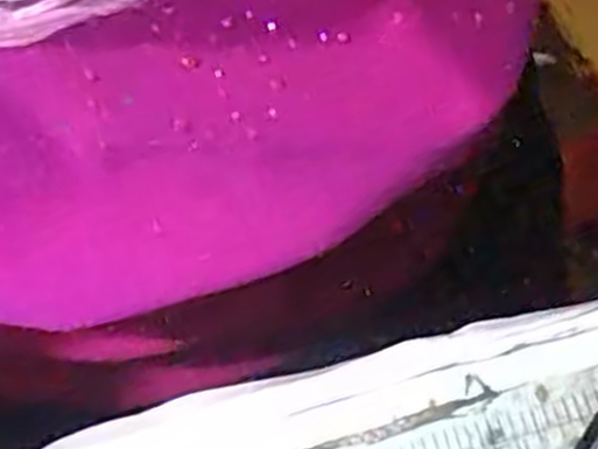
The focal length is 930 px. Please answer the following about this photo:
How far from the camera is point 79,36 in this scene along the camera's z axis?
238mm

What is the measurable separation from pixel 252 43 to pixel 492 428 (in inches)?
4.89

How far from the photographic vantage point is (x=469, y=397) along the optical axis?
257 mm

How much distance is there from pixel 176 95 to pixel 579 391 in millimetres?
138

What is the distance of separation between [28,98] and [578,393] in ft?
0.55

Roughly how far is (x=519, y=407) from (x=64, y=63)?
0.504ft

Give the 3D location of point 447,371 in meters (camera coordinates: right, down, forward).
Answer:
(0.042, 0.041, 0.259)

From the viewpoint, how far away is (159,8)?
0.24 metres

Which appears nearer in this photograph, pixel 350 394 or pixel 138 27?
pixel 138 27

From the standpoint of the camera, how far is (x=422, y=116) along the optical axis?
249 mm

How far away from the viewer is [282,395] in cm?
27.1

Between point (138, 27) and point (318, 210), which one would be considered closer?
point (138, 27)

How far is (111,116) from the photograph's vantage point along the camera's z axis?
25.1cm

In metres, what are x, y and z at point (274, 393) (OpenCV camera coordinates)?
(-0.007, 0.049, 0.272)

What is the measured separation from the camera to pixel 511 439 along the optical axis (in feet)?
0.84

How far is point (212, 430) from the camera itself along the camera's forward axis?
0.27 m

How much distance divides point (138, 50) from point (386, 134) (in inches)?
2.73

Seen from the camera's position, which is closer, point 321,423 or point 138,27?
point 138,27

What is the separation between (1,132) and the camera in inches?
9.84

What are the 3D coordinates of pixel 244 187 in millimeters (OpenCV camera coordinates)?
(-16, -11, 268)

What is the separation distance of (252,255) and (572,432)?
0.11 metres
